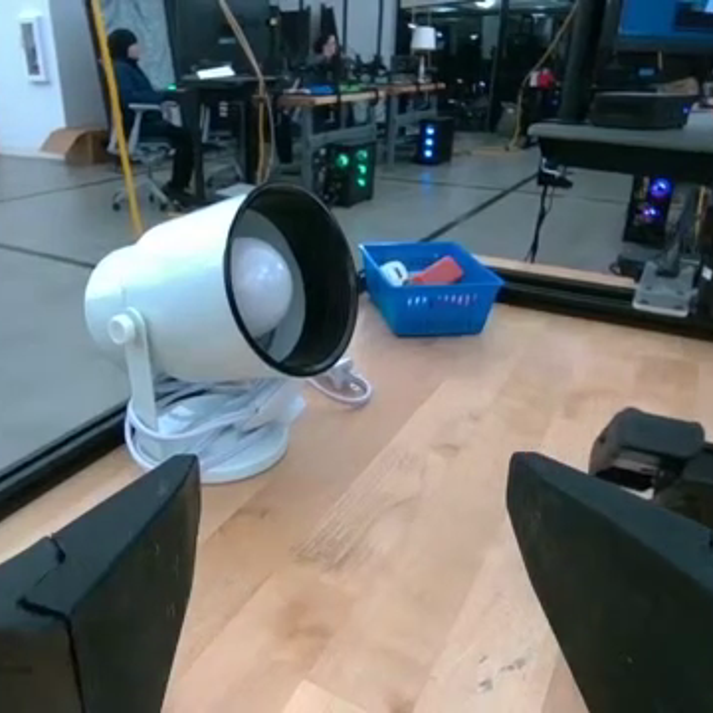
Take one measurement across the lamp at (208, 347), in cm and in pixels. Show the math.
Actual size ≈ 14.4 cm
Edges: (128, 374), (355, 298)
Size in the image = sqrt((355 - 128)^2 + (374 - 298)^2) = 239 px
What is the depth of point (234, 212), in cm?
32.8
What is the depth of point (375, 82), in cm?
473.2
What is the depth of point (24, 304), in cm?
302.3
